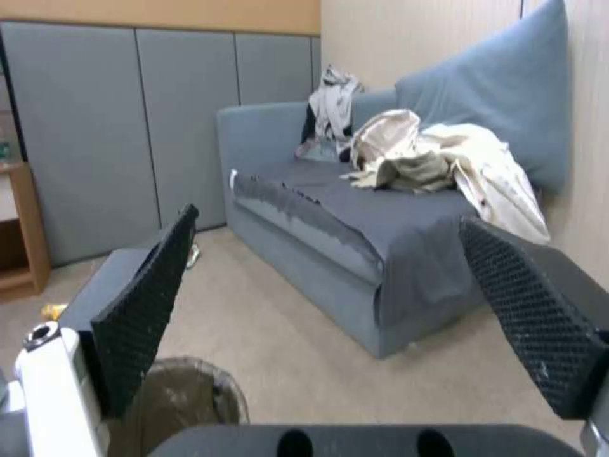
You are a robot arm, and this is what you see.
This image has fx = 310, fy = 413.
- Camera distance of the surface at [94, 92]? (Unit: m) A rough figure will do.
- It's about 1.49 m away.
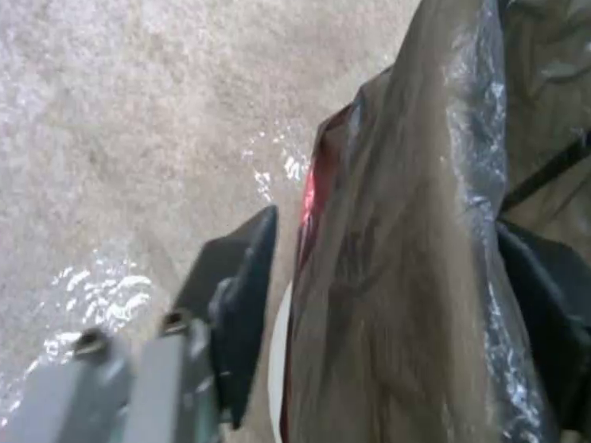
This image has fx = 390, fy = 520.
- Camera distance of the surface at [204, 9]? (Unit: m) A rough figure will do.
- It's about 0.33 m away.
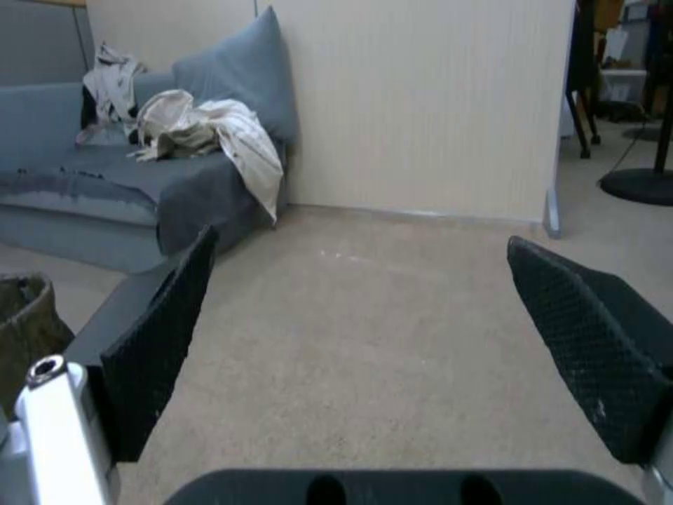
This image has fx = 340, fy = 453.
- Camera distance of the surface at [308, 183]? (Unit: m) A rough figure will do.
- It's about 1.66 m away.
